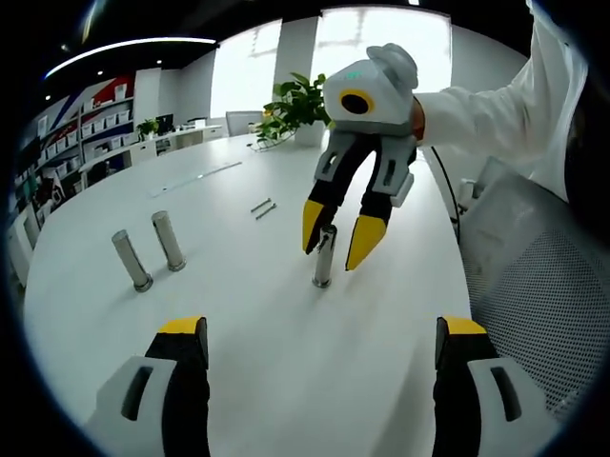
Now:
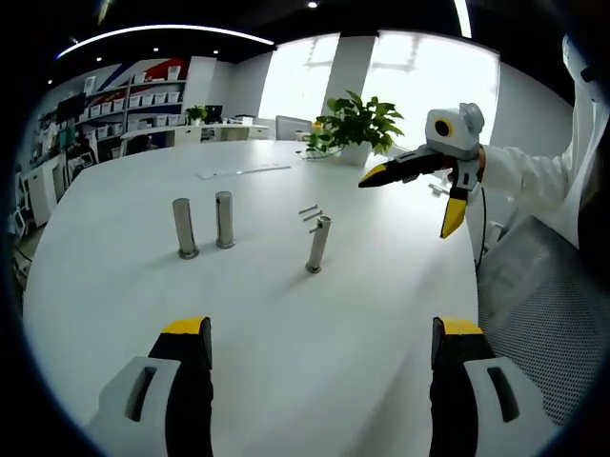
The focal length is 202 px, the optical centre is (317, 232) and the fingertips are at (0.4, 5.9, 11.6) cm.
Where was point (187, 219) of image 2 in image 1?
[130, 252]
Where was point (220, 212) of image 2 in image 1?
[161, 235]
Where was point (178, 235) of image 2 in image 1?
[127, 269]
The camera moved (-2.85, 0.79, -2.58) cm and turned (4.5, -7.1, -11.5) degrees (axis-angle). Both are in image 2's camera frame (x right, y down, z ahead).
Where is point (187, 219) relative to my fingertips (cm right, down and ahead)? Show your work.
In image 1: (130, 252)
Lens distortion: too large to triangulate
Depth by eye ≈ 17.7 cm
Right of the camera ≈ -13.5 cm
Down from the camera ≈ -1.3 cm
From the fingertips = (right, down, depth) - fingertips = (-13.5, -1.3, 17.7) - (0.4, 5.9, 11.6) = (-13.9, -7.2, 6.1) cm
Would the fingertips close on that exact spot? no
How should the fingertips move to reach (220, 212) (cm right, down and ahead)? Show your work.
In image 1: (161, 235)
Lens distortion: too large to triangulate
Depth by eye ≈ 20.3 cm
Right of the camera ≈ -10.7 cm
Down from the camera ≈ -2.2 cm
From the fingertips = (right, down, depth) - fingertips = (-10.7, -2.2, 20.3) - (0.4, 5.9, 11.6) = (-11.1, -8.1, 8.7) cm
Would the fingertips close on that exact spot? no
